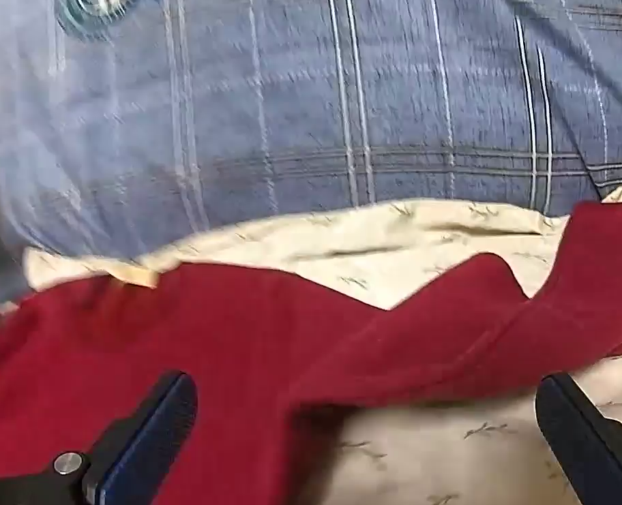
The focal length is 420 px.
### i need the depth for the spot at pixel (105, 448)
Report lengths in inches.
2.9 in

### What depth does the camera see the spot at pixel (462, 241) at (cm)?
32.9 cm

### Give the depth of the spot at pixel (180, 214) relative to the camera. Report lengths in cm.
40.5 cm

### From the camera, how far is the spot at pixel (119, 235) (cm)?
42.4 cm

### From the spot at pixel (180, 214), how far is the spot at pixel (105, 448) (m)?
0.352 m

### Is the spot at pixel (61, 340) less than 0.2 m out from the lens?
no

